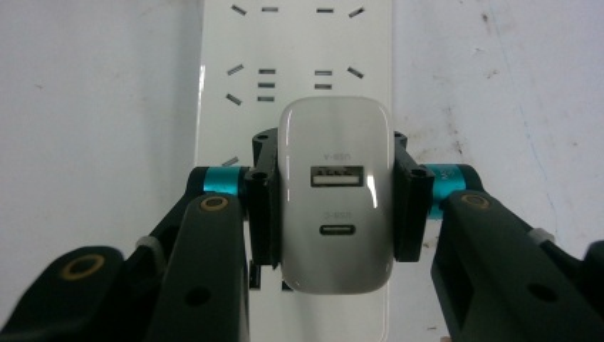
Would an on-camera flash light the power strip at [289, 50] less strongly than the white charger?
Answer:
Yes.
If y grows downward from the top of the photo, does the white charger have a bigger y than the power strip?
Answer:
Yes.
